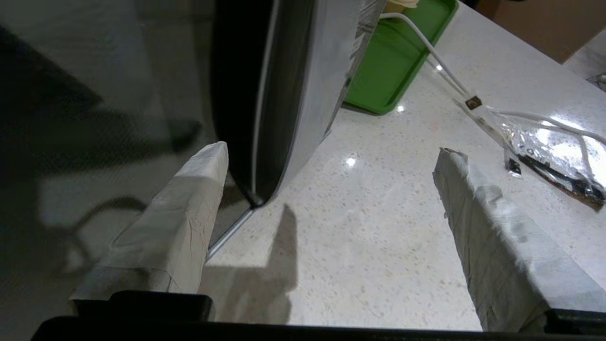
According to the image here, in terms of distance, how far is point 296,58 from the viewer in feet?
0.392

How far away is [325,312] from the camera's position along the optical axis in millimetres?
259

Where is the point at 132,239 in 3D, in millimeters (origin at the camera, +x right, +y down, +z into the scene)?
(-44, 17, 79)

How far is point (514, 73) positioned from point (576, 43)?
1474 millimetres

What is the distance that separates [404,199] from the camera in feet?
1.087

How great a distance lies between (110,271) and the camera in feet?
0.232

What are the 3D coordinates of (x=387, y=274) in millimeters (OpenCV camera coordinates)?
(79, 96, 286)

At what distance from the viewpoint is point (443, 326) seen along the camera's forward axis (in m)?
0.272

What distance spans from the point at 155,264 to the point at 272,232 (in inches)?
8.54

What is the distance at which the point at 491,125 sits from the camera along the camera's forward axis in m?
0.415

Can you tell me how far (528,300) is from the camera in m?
0.072

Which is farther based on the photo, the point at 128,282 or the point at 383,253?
the point at 383,253

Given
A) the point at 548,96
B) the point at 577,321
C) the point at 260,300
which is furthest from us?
the point at 548,96

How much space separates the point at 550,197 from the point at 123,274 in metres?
0.475

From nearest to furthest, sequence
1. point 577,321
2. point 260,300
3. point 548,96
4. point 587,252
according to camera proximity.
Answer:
point 577,321, point 260,300, point 587,252, point 548,96

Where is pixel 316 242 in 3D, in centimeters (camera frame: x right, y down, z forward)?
(1.2, 6.7, 28.9)

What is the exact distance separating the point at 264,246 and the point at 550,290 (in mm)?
233

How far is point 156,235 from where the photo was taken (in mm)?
81

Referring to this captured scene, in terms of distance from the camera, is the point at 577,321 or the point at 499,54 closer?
the point at 577,321

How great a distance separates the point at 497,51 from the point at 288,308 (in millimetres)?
538

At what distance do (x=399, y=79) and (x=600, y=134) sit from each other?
1.107ft

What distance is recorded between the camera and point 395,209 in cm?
32.3

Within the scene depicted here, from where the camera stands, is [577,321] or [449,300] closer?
[577,321]
